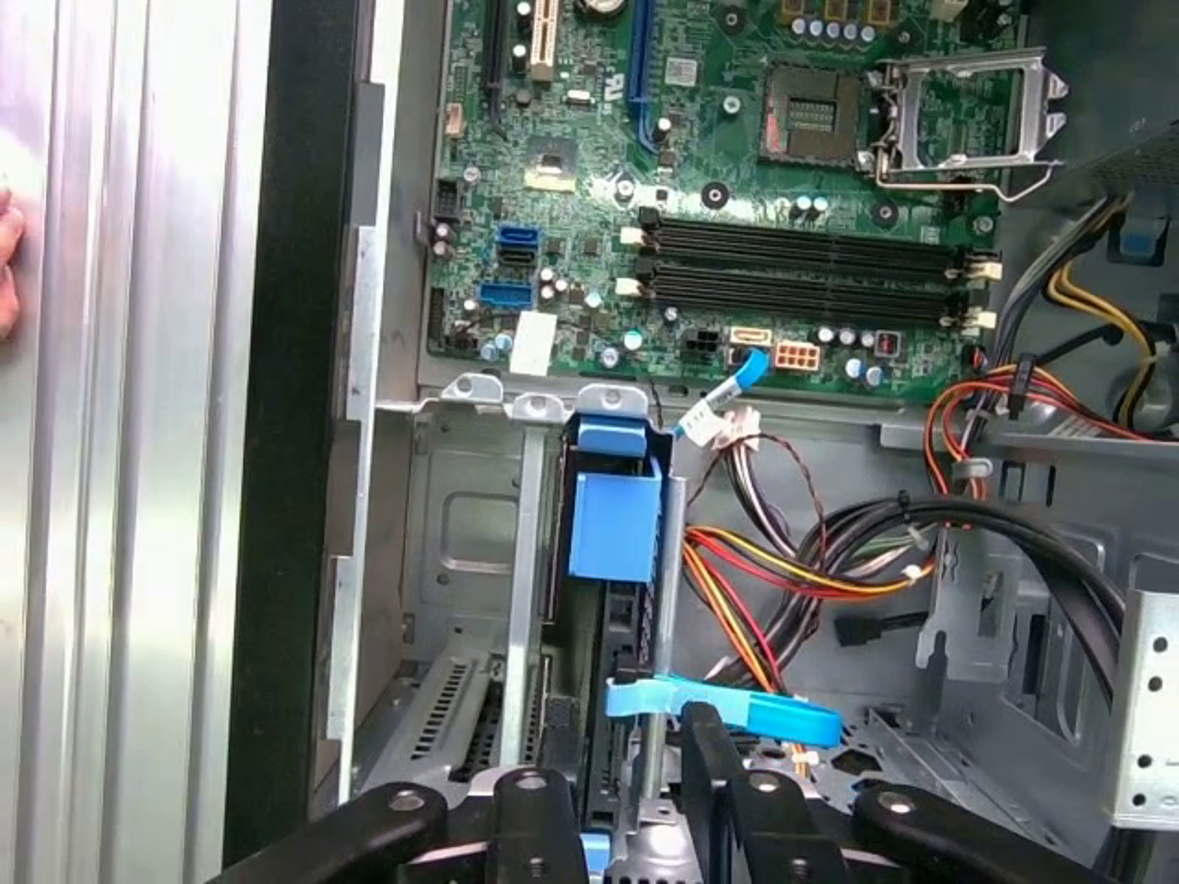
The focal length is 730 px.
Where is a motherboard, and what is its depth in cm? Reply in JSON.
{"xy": [656, 183], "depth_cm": 31.4}
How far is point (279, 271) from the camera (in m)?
0.159
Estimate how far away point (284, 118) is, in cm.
15.7
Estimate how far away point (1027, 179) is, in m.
0.296
